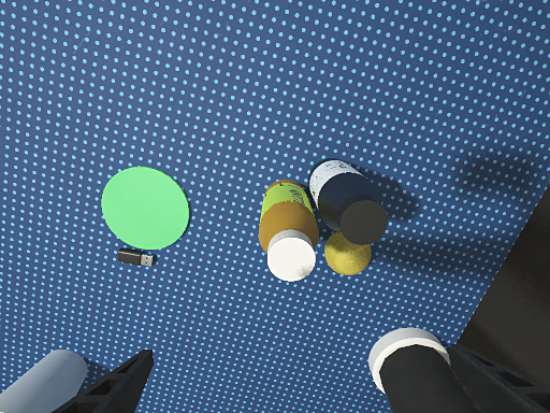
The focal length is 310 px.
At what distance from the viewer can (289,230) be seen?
198 millimetres

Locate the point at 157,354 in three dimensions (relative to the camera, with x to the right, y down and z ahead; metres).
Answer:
(-0.143, 0.179, 0.374)

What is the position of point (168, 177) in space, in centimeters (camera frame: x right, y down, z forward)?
(-10.6, -2.8, 30.5)

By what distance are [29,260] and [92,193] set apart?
11.3 centimetres

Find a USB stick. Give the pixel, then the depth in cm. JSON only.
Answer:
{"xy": [134, 257], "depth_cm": 32.5}

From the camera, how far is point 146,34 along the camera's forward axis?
10.69 inches

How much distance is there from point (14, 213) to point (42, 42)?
17.3 centimetres

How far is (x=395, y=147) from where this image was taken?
30.0 cm

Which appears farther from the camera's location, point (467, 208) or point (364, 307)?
point (364, 307)

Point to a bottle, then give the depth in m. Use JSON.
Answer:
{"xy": [288, 230], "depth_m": 0.198}

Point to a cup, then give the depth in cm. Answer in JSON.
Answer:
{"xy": [45, 384], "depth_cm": 32.3}

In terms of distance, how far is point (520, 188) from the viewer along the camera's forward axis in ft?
1.023

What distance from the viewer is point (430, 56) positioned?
0.276m

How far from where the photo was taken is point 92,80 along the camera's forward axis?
0.283 metres

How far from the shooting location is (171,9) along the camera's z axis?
10.46 inches

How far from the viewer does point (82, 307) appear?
35.5cm

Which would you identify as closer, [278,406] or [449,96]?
[449,96]

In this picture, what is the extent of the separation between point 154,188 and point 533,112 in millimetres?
371

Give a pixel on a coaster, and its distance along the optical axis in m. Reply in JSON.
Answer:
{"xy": [145, 208], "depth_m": 0.315}

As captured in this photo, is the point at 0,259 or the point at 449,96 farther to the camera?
the point at 0,259

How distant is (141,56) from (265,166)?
149 millimetres

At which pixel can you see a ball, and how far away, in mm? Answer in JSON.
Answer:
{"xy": [346, 255], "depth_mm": 286}
